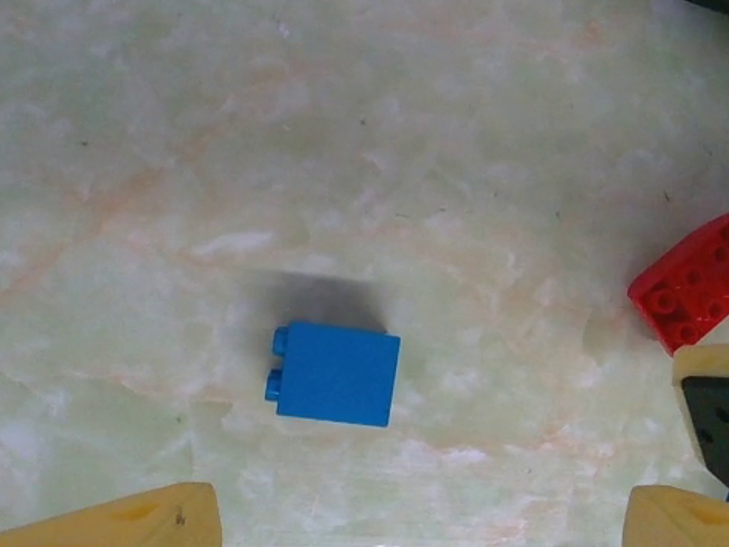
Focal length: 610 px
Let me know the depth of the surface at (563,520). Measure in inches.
The surface at (563,520) sits about 9.7 inches away.
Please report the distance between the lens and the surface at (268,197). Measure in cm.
Estimated at 24.0 centimeters.
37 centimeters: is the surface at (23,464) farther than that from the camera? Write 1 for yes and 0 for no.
0
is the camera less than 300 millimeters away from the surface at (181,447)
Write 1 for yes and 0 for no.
1
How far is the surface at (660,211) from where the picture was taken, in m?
Maybe 0.257 meters.
